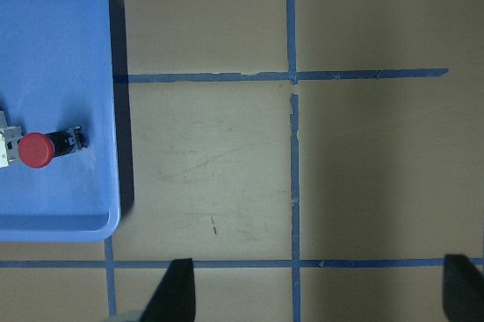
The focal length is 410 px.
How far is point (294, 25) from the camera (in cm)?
48.4
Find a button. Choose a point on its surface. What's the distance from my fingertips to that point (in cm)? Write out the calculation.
Where the fingertips would meet: pixel (315, 265), depth ≈ 16.0 cm
Button: pixel (48, 146), depth ≈ 43.4 cm
Forward = object depth - fingertip depth = 43.4 - 16.0 = 27.4 cm
Right of the fingertips ≈ -26.3 cm
Down from the fingertips ≈ -2.9 cm
Distance = √(forward² + right² + down²) = √(27.4² + (-26.3)² + (-2.9)²) = 38.1 cm
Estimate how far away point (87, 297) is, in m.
0.531
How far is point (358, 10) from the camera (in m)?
0.480
